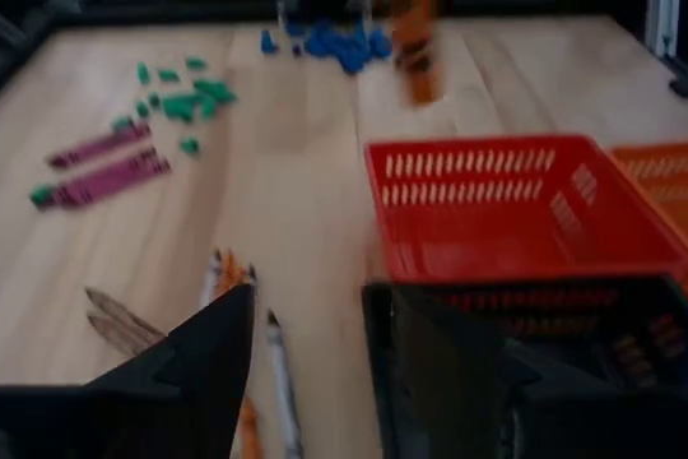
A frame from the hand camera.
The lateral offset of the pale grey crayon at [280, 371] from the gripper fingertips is 1.7 cm to the left.
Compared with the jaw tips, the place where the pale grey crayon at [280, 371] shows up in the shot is lower.
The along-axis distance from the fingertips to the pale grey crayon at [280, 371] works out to 9.5 cm.
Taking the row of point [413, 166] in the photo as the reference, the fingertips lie below it.
